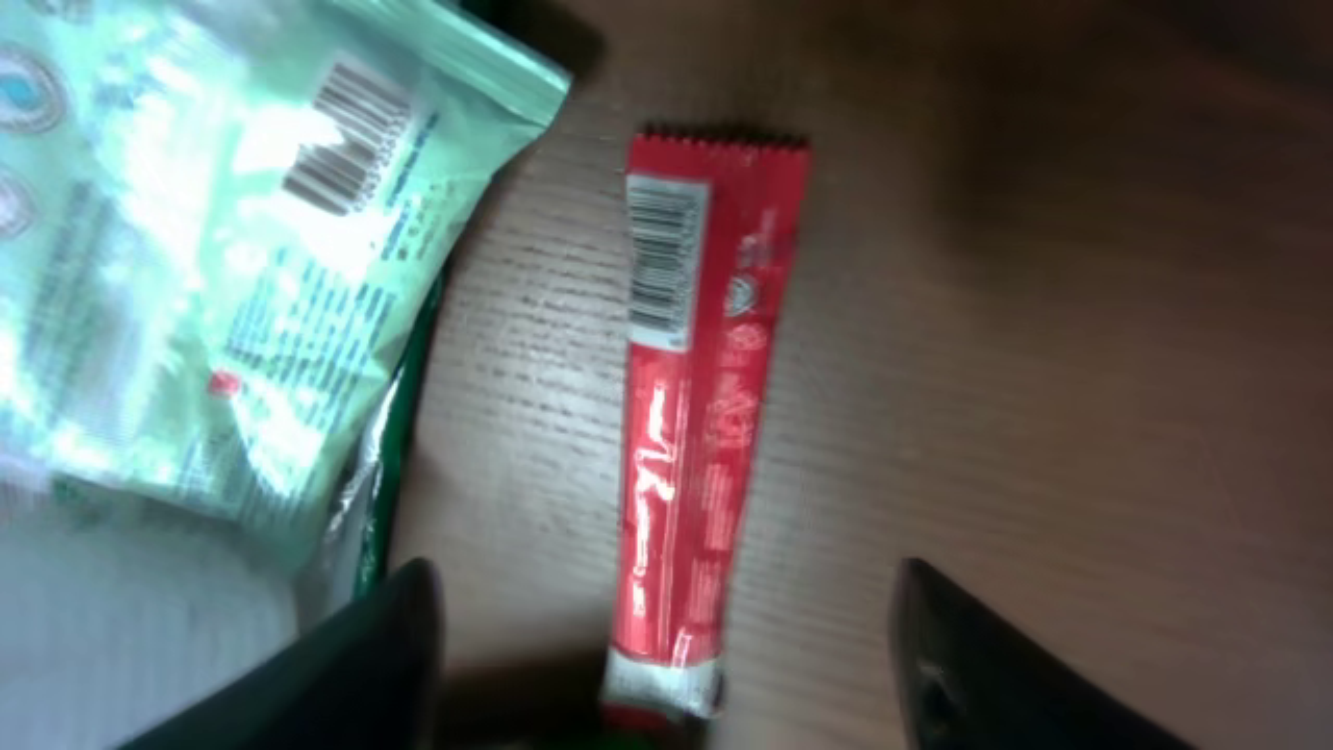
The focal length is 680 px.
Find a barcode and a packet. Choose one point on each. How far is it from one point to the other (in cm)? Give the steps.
Barcode: pixel (669, 205), depth: about 13.1 cm
Packet: pixel (715, 190), depth: about 12.8 cm
Gap in the image plane: about 0.9 cm
Depth gap = 13.1 - 12.8 = 0.3 cm
Total distance = sqrt(gap in the image plane^2 + depth gap^2) = sqrt(0.9^2 + 0.3^2) = 0.9 cm
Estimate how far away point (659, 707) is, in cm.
17.9
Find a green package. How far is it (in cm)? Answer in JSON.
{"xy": [257, 144], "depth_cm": 11.0}
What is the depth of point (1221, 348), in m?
0.129
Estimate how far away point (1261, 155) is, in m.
0.115
